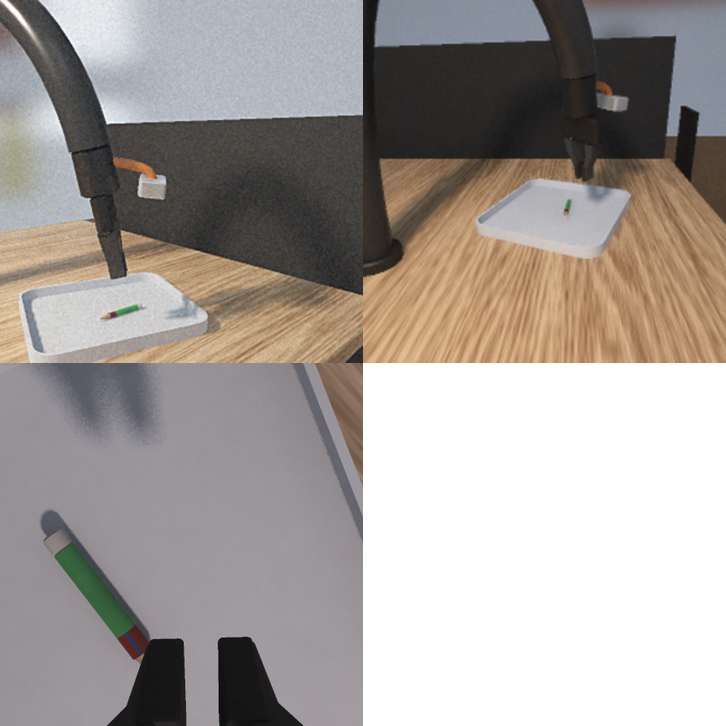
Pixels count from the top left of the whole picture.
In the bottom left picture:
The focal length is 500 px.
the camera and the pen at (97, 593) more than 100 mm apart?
yep
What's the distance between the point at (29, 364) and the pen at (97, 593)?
My estimate is 10.1 cm.
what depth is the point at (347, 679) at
About 21.0 cm.
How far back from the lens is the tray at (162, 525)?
The camera is 21.3 cm from the tray at (162, 525).
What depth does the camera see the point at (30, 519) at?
I'd say 21.9 cm.
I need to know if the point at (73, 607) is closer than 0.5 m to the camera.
yep
